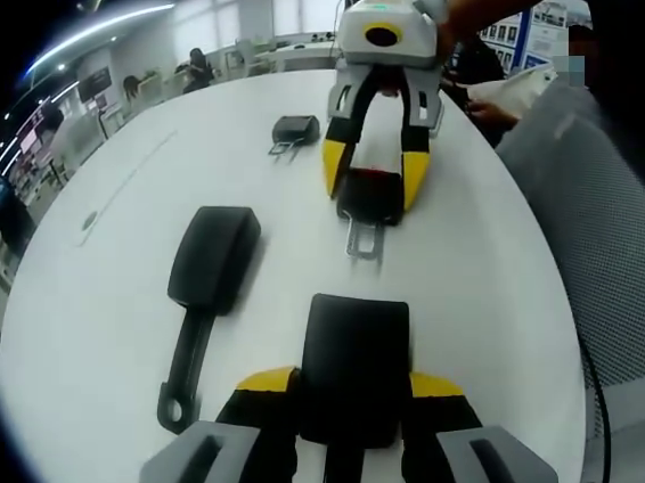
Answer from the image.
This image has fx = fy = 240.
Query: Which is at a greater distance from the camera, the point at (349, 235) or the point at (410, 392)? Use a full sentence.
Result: Of the two, the point at (349, 235) and the point at (410, 392), the farther is the point at (349, 235).
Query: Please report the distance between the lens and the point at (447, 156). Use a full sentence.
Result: The point at (447, 156) has a depth from the camera of 25.5 centimetres.
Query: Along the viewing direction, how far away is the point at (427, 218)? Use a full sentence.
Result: The distance from the camera to the point at (427, 218) is 18.7 centimetres.
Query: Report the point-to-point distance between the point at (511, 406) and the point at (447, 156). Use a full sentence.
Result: The estimated distance from the point at (447, 156) to the point at (511, 406) is 26.7 centimetres.
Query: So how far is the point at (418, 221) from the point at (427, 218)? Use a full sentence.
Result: distance from the point at (418, 221) to the point at (427, 218) is roughly 1.0 centimetres
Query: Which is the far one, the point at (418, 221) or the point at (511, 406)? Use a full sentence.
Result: Between the point at (418, 221) and the point at (511, 406), the more distant from the lens is the point at (418, 221).
